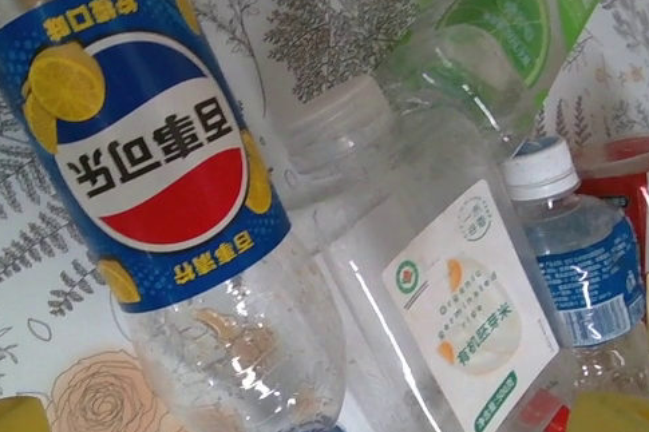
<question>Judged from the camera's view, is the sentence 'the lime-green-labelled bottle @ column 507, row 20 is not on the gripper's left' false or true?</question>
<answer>true</answer>
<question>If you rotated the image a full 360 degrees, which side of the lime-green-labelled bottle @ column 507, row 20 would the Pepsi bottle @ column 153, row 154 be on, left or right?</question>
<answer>left</answer>
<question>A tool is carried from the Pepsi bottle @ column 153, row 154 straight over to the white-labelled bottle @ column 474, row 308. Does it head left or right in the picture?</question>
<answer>right</answer>
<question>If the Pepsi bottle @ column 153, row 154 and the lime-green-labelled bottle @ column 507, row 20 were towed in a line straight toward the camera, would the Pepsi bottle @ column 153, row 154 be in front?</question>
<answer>yes</answer>
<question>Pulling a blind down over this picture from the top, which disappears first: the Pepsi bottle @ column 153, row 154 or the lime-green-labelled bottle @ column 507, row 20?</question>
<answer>the lime-green-labelled bottle</answer>
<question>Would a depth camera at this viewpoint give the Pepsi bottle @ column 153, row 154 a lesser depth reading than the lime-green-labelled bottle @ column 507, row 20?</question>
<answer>yes</answer>
